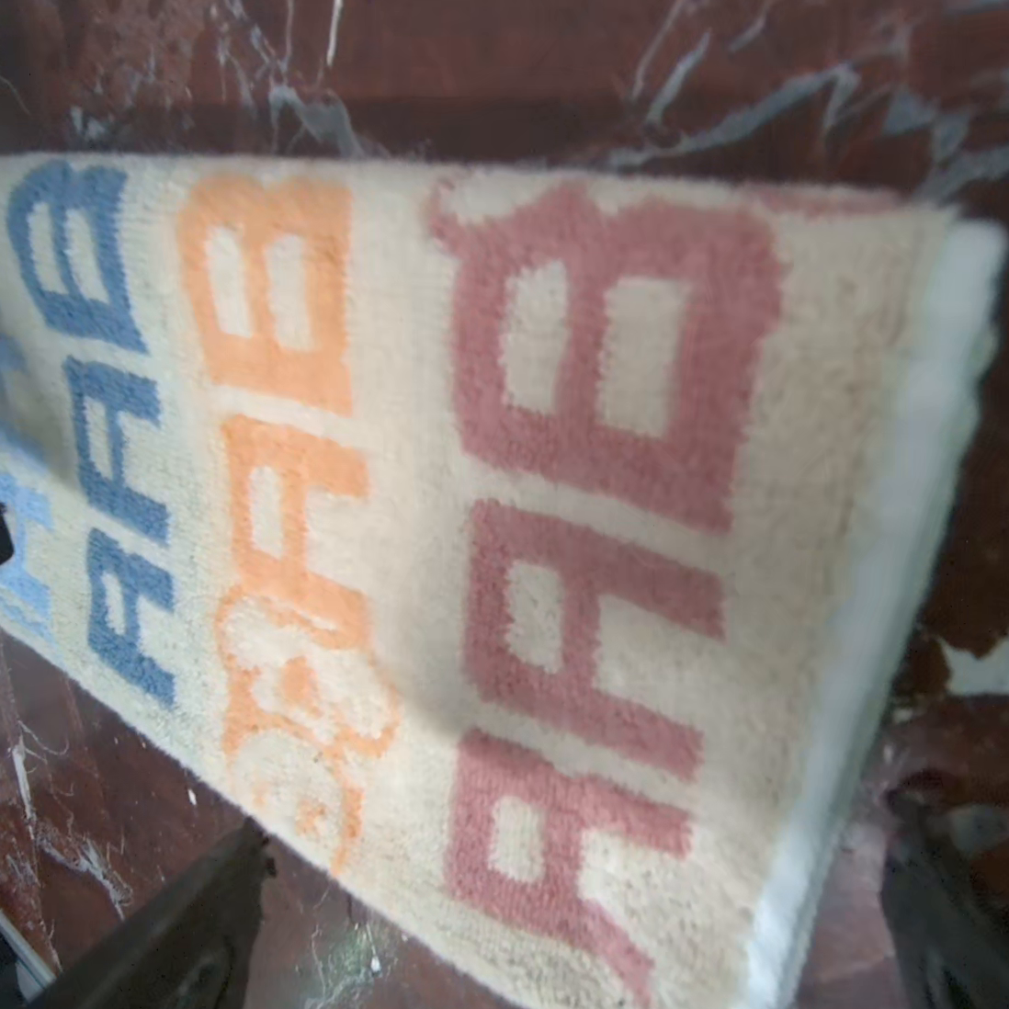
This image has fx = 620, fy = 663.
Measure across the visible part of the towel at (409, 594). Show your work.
Actual size ≈ 13.5 cm
Opposite edges: (388, 917), (437, 166)
Size in the image = sqrt((437 - 388)^2 + (917 - 166)^2) = 753 px
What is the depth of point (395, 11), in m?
0.108
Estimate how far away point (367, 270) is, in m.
0.097
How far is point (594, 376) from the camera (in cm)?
8.5
